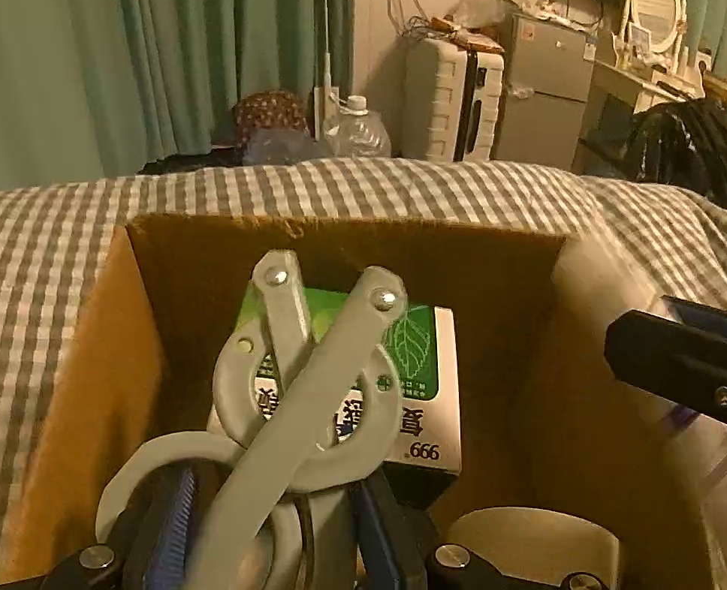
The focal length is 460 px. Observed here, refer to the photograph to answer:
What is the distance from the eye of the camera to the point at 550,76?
1.586 meters

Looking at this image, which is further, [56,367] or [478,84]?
[478,84]

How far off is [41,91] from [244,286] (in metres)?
1.051

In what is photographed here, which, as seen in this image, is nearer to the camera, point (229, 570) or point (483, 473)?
point (229, 570)

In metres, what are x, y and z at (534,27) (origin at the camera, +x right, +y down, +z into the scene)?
(0.689, -1.013, 1.459)

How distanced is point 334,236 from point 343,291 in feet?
0.092

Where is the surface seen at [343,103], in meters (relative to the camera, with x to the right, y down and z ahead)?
(-0.043, -0.638, 1.449)

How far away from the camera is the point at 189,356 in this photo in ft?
0.753

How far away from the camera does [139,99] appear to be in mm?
1695

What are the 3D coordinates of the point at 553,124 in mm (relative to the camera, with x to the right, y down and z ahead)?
(806, -707, 1713)

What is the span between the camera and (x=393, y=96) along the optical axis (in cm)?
195.8

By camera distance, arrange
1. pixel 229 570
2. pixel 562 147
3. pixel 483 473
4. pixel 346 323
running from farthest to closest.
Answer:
pixel 562 147, pixel 483 473, pixel 346 323, pixel 229 570

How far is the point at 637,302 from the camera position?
0.177 m

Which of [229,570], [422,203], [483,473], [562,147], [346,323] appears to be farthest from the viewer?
[562,147]

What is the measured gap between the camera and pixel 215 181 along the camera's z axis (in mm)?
394

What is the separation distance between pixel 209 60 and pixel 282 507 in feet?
6.859

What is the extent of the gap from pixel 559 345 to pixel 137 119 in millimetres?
1928

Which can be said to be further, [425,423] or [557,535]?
[425,423]

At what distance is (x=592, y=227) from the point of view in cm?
40.4

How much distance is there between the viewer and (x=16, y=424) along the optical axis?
0.203 meters

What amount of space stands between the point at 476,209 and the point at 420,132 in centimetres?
148.6

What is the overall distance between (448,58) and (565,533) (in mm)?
1637

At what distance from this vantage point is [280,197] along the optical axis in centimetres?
37.2
